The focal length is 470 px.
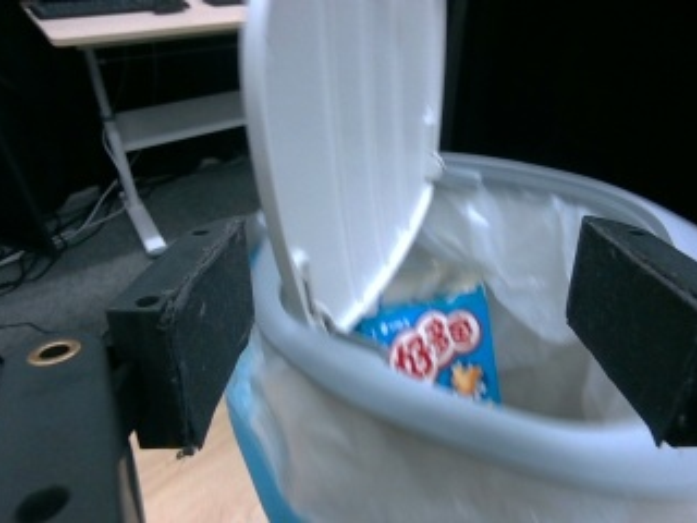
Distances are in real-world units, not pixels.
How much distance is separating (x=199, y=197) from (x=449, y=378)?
1.958m

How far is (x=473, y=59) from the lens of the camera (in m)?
1.513

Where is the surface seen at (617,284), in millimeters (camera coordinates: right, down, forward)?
(51, 4, 86)

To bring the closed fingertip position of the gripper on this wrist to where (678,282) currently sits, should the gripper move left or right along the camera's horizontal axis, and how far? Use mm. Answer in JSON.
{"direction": "right", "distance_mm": 36}

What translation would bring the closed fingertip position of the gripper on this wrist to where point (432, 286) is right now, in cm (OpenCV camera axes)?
(3.8, 1.4, 19.6)

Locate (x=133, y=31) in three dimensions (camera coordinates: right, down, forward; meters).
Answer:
(-0.586, -0.631, 1.330)

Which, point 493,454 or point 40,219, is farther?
point 40,219

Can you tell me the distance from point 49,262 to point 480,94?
1609 mm

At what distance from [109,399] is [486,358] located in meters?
0.285

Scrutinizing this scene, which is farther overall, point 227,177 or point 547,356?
point 227,177

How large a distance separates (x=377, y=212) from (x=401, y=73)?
6.6 centimetres

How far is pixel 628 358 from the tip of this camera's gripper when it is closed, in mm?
47

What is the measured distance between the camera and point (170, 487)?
0.379 metres

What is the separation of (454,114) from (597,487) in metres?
1.611

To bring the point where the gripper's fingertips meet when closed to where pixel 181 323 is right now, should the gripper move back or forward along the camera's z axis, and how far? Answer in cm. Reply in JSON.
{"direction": "back", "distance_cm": 3.4}

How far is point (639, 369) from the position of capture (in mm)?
80

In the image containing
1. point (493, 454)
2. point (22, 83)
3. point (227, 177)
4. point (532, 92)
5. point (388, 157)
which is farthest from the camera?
point (227, 177)

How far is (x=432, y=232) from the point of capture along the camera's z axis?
296 mm

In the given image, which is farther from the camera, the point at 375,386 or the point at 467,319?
the point at 467,319

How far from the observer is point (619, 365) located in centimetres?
8.6

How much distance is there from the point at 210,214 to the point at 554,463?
1967 millimetres

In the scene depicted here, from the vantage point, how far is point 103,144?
6.089 ft

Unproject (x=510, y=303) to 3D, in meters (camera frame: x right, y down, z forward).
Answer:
(0.106, 0.028, 0.301)

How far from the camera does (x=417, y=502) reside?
6.38 inches

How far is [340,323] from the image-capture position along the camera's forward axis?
207 millimetres

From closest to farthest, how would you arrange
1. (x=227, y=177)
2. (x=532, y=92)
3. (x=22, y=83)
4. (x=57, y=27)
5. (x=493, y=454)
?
1. (x=493, y=454)
2. (x=57, y=27)
3. (x=532, y=92)
4. (x=22, y=83)
5. (x=227, y=177)

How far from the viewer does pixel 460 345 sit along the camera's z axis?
312 millimetres
